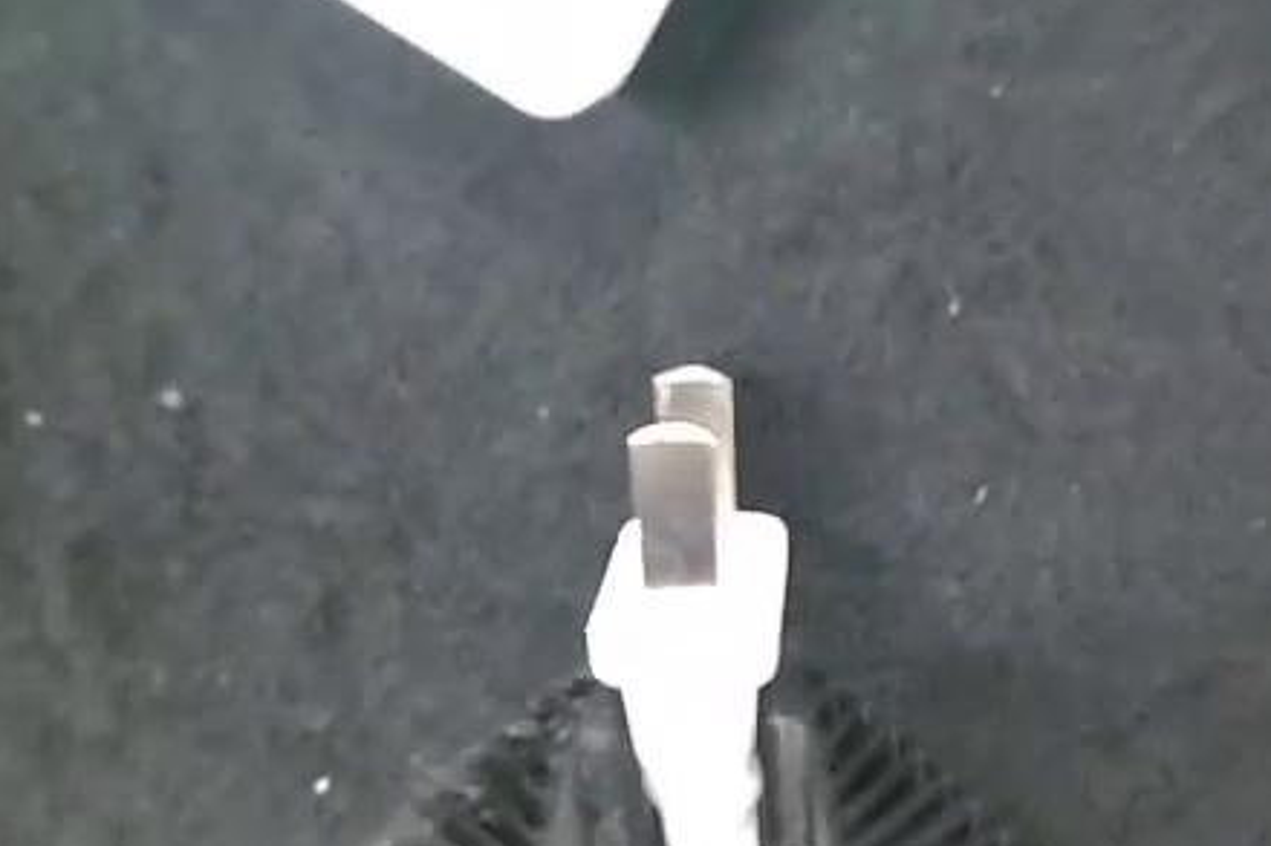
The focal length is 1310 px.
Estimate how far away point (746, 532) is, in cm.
10.6
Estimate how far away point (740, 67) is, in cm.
10.2
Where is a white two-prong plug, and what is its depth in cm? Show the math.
Pixel: (688, 613)
Edge pixels: (588, 654), (775, 667)
Span in the image = sqrt((775 - 588)**2 + (667 - 654)**2) = 187 px
Actual span ~ 1.5 cm
Depth = focal length * actual span / span in the image = 1310 * 1.5 / 187 = 10.5 cm
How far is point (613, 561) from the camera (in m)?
0.112
